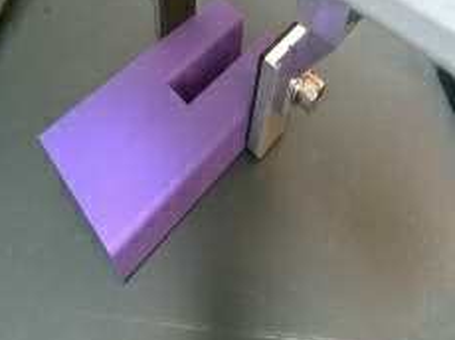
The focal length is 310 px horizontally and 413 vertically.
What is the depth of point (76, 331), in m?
0.107
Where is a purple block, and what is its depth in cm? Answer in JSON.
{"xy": [143, 149], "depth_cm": 12.6}
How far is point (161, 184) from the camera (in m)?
0.119
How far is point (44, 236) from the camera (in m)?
0.124
